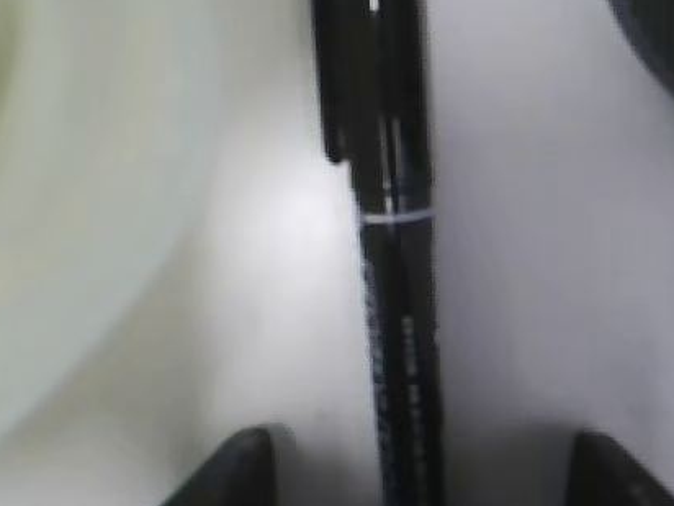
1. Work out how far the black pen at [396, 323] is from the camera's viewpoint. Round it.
Estimated at 11 cm.
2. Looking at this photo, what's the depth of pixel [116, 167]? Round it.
11 cm, roughly.
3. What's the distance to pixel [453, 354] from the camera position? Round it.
Looks like 12 cm.
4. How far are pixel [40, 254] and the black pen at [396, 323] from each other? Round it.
Best guess: 5 cm.
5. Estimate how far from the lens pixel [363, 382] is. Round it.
That's 12 cm.
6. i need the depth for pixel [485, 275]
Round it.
I'd estimate 12 cm.
